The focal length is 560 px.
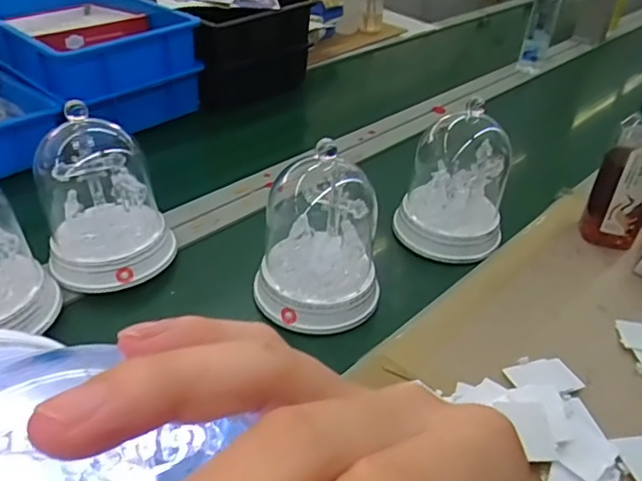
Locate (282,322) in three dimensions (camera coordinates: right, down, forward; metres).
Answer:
(-0.044, 0.095, 0.654)

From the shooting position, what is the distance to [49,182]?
647mm

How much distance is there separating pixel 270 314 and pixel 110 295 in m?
0.206

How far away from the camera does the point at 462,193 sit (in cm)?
77.1

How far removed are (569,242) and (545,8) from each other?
79.2cm

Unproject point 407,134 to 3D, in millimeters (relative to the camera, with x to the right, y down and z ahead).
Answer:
(159, -194, 1029)

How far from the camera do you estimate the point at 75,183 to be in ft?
2.303

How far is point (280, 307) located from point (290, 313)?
0.015m

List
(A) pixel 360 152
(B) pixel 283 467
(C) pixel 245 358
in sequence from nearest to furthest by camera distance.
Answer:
(B) pixel 283 467 → (C) pixel 245 358 → (A) pixel 360 152

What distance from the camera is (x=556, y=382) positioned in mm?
593

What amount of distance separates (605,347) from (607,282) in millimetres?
105

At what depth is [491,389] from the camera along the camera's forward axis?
0.573m

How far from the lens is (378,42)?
1667 millimetres

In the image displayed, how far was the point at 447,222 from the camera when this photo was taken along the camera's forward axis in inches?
30.97

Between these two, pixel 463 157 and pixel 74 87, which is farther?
pixel 74 87

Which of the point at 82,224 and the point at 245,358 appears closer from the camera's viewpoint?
the point at 245,358

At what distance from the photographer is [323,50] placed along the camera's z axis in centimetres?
162.3

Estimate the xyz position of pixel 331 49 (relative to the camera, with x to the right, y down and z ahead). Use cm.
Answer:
(3.0, -55.3, 162.9)

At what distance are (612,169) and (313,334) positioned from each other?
1.552 feet

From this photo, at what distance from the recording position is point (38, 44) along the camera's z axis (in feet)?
2.961

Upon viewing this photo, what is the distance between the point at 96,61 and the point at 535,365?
2.608 feet

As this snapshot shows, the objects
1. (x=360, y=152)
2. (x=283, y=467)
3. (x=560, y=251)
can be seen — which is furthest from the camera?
(x=360, y=152)
